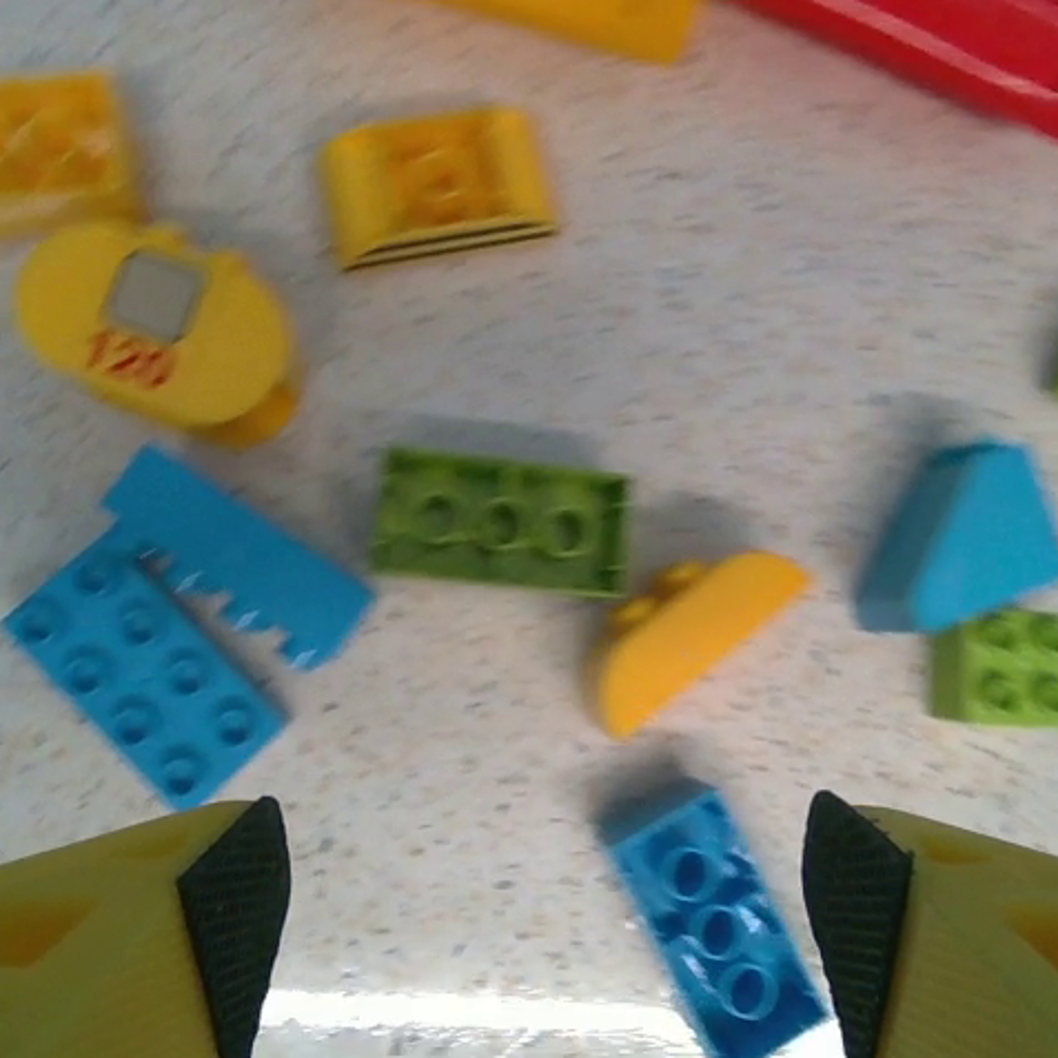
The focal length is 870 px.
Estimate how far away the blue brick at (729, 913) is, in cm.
21.8
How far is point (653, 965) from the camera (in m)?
0.229
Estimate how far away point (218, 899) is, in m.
0.075
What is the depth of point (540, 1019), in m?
0.224
